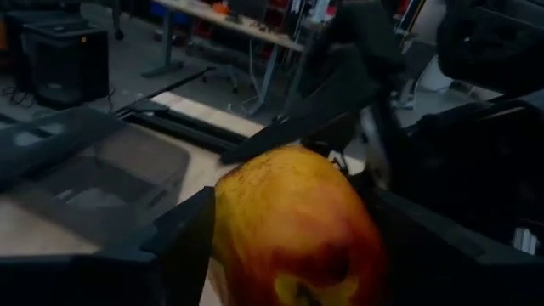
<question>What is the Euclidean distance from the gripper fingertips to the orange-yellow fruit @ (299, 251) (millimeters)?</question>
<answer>~31 millimeters</answer>
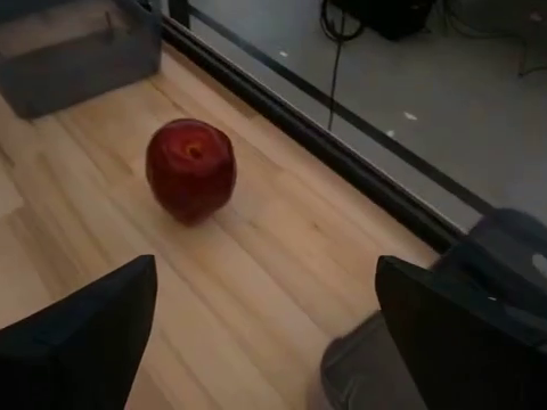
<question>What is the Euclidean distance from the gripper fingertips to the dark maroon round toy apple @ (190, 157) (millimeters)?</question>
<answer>~174 millimeters</answer>
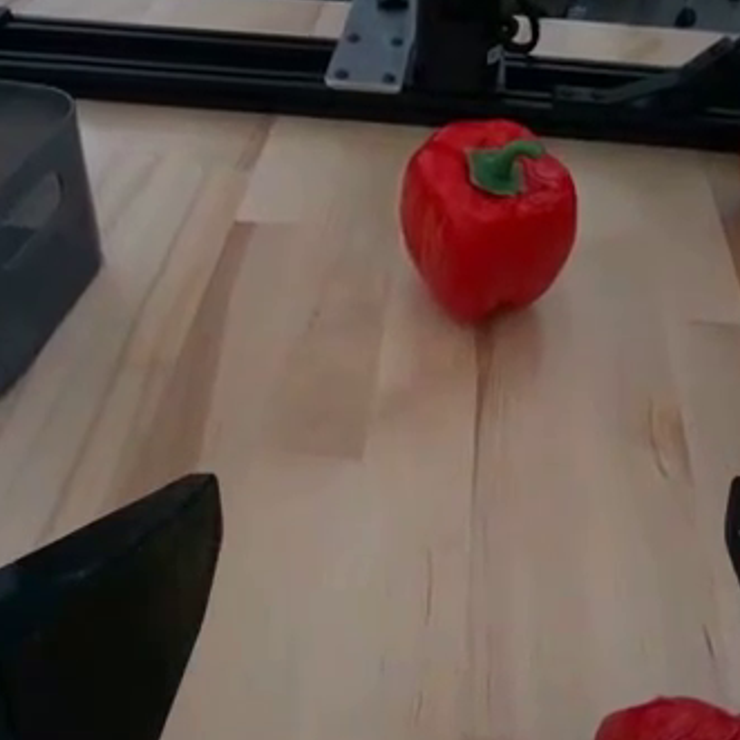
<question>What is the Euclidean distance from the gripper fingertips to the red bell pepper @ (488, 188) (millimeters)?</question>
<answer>~223 millimeters</answer>
